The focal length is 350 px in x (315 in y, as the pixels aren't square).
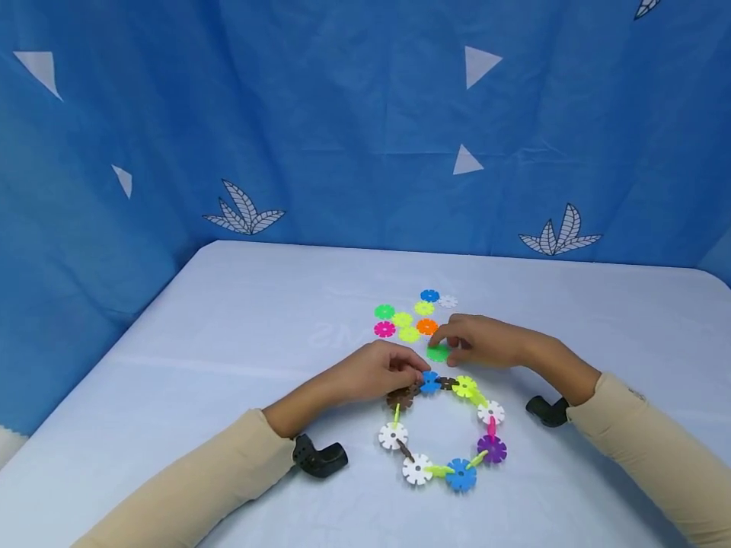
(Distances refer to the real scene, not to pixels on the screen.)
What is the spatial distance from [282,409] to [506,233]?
1.622 ft

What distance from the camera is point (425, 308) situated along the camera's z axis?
1.858 feet

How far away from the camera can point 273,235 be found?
71.3 cm

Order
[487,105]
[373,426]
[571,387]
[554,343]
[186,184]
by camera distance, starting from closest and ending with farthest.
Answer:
[571,387]
[554,343]
[373,426]
[487,105]
[186,184]

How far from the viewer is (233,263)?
2.205 ft

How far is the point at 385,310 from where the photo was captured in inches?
22.28

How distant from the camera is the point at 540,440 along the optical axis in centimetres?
38.6

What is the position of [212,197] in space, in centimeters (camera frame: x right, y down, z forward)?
(-27.0, -15.2, 66.8)

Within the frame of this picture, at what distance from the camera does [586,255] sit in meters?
0.640

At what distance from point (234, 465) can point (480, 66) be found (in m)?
0.588

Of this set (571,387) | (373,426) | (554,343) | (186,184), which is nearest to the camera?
(571,387)

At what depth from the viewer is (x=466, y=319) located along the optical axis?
45.6cm

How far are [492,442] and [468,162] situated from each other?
44.6cm

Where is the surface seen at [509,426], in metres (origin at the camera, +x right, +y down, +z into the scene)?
(0.174, 0.206, 0.405)

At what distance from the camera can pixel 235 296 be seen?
1.959 feet

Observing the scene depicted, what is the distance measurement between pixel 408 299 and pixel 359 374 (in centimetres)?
21.5

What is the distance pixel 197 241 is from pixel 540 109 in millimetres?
643

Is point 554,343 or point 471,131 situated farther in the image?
point 471,131

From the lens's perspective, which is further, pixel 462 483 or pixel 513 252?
pixel 513 252

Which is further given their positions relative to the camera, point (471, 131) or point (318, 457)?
point (471, 131)

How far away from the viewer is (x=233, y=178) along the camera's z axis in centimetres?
63.4

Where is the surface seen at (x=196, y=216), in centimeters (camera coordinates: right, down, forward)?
(-30.9, -11.7, 69.2)

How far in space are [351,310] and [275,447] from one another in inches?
10.09
